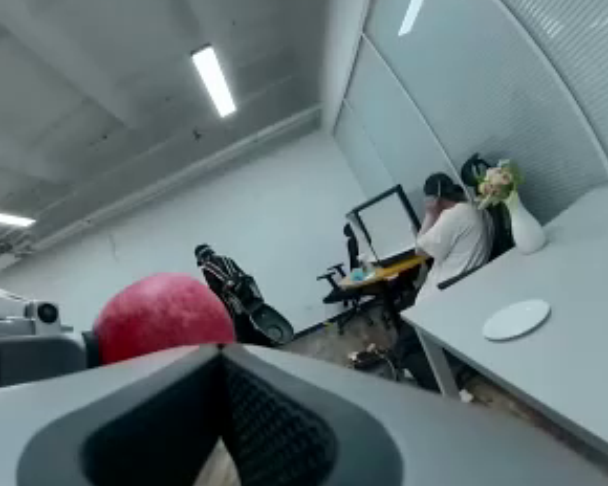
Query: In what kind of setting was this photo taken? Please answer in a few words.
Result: An indoor office or workspace
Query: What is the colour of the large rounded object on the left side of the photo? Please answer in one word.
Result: Red
Query: Verify: point x=332, y=122 has smaller depth from the camera than the apple at x=162, y=319. Answer yes or no.
Result: no
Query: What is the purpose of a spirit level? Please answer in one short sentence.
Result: A spirit level is used to check whether a surface is perfectly horizontal or vertical.
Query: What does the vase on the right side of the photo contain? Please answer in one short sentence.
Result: The vase contains flowers.
